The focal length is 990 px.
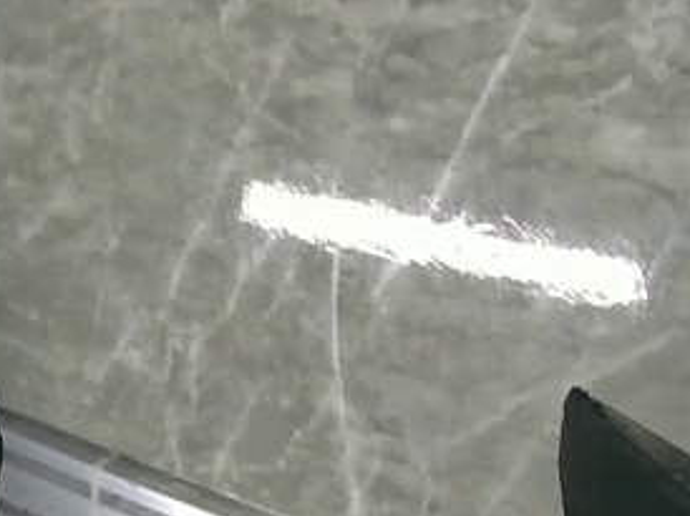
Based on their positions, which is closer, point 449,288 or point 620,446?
point 620,446

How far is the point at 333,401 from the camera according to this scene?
388mm

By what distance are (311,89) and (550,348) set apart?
127mm

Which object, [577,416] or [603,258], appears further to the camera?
[603,258]

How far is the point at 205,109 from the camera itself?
1.282 ft

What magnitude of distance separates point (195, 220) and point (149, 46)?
72 millimetres

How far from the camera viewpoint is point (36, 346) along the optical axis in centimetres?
46.5

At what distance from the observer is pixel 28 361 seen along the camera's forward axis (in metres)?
0.471

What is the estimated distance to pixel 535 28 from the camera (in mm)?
322

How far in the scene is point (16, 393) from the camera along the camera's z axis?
0.479 metres

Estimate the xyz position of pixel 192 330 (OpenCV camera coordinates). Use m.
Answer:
(-0.065, 0.031, 0.416)

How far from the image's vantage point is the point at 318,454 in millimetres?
396

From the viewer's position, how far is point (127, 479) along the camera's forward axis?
45.3 centimetres

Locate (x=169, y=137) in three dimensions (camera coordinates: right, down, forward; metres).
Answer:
(-0.071, -0.049, 0.402)

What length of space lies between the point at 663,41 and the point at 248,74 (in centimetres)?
15.2

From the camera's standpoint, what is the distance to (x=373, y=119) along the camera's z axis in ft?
1.167

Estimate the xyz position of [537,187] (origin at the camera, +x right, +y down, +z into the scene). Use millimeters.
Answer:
(63, -23, 331)

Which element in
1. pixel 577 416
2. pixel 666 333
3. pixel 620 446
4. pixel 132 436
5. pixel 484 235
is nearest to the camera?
pixel 620 446

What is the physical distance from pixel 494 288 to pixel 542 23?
8.9 centimetres

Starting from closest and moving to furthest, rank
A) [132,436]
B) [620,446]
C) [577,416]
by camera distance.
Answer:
[620,446] → [577,416] → [132,436]

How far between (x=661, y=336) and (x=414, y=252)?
9.0 centimetres

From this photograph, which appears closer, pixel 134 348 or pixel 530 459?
pixel 530 459

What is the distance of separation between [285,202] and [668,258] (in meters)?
0.143
